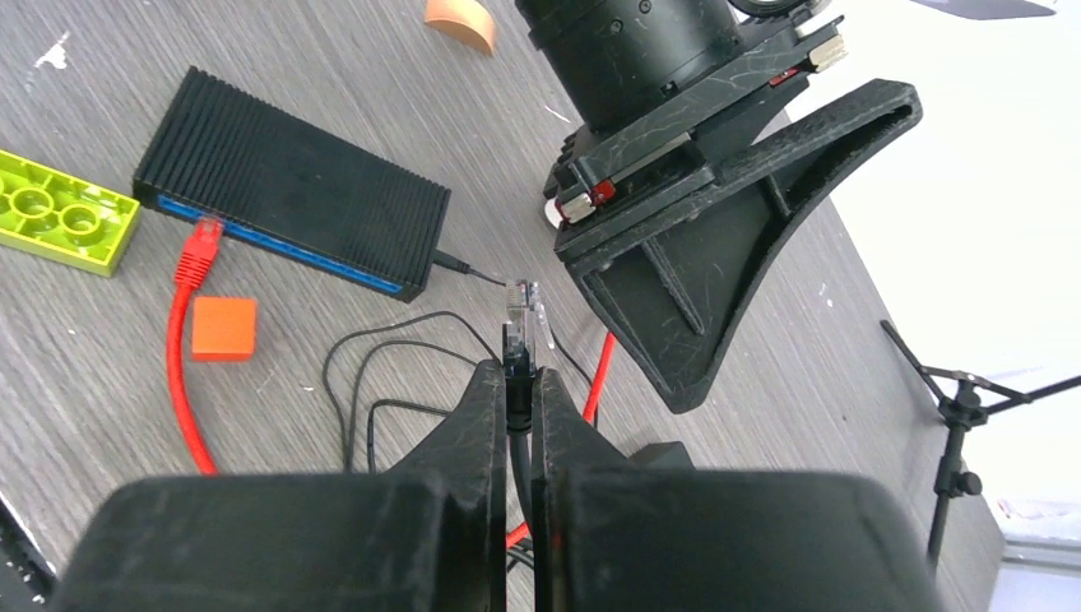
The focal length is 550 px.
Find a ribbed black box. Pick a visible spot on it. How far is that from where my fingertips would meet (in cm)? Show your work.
Where the fingertips would meet: pixel (522, 380), depth ≈ 14.9 cm
Ribbed black box: pixel (309, 198), depth ≈ 27.4 cm
Forward = object depth - fingertip depth = 27.4 - 14.9 = 12.5 cm
Right of the fingertips ≈ -10.9 cm
Down from the fingertips ≈ -7.5 cm
Distance = sqrt(forward^2 + right^2 + down^2) = sqrt(12.5^2 + (-10.9)^2 + (-7.5)^2) = 18.2 cm
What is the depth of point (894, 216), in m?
0.610
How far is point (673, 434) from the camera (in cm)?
40.8
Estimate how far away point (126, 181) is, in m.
0.256
